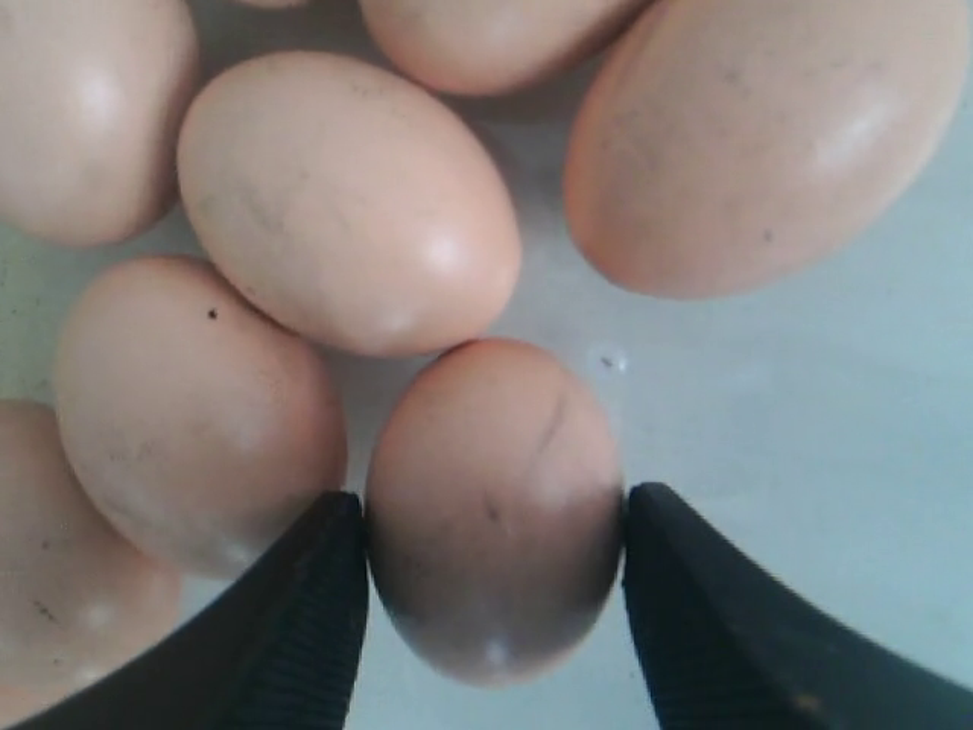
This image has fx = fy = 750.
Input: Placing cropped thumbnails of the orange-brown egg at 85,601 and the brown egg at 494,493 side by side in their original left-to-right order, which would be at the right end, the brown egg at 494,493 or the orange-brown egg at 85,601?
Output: the brown egg
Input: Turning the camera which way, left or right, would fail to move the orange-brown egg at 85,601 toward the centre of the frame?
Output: right
